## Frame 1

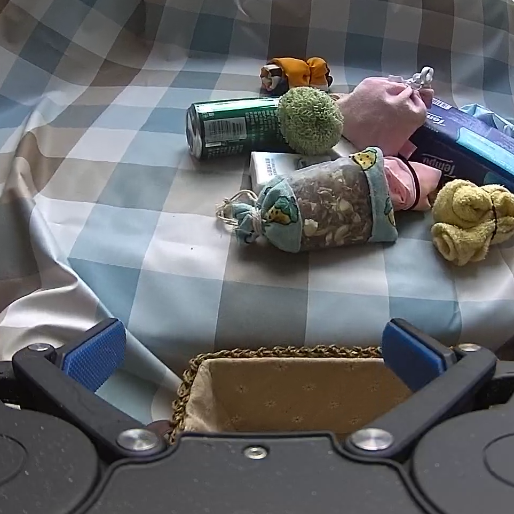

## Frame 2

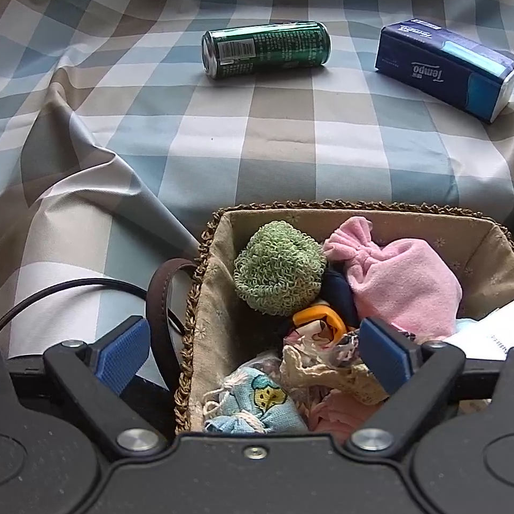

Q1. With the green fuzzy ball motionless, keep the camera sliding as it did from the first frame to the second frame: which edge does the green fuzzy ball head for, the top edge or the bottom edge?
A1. the bottom edge

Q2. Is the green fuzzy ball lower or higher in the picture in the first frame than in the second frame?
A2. higher

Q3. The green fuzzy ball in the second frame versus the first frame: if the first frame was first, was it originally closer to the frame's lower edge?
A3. no

